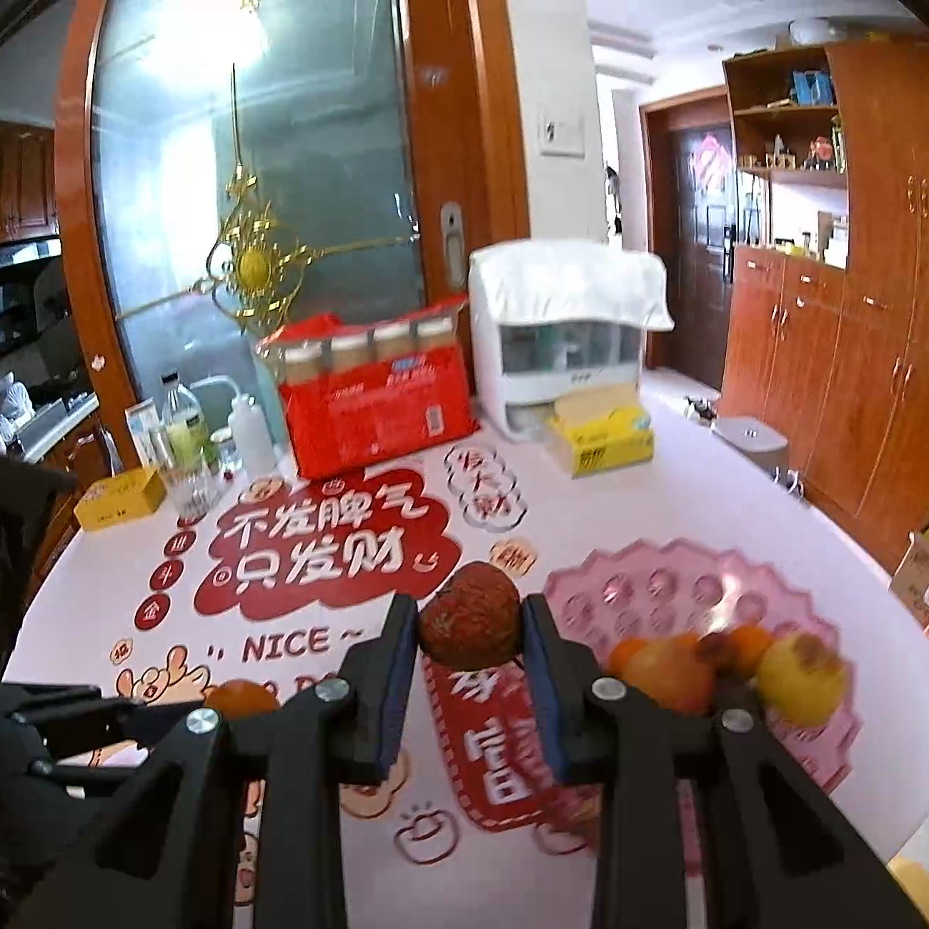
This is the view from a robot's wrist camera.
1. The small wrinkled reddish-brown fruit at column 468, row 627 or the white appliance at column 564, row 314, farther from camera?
The white appliance.
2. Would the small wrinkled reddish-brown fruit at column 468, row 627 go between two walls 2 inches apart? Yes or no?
Yes.
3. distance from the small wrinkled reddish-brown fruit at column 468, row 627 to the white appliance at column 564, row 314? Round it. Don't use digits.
Twenty-one inches.
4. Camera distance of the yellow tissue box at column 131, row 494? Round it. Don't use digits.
Twenty-two inches.
